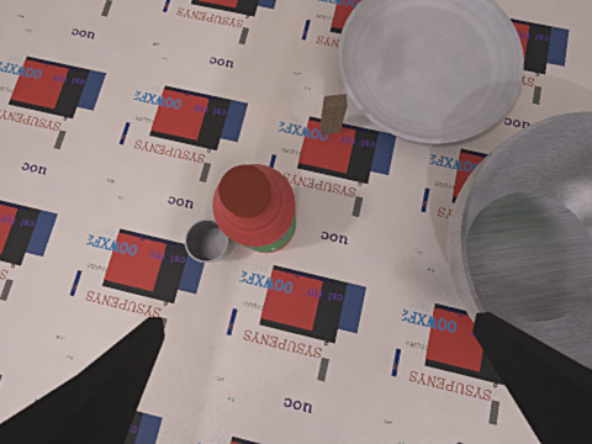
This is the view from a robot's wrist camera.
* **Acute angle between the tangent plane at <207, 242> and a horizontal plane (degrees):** 1
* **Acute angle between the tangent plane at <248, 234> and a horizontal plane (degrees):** 59
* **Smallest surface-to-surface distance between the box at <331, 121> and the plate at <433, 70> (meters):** 0.019
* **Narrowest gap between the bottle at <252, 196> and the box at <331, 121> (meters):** 0.077
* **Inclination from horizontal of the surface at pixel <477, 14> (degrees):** 24
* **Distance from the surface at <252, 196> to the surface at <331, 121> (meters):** 0.155
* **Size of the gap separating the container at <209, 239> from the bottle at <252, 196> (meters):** 0.004
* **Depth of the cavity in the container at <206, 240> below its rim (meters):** 0.032
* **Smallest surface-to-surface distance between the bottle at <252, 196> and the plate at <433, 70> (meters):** 0.113
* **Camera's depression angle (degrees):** 81
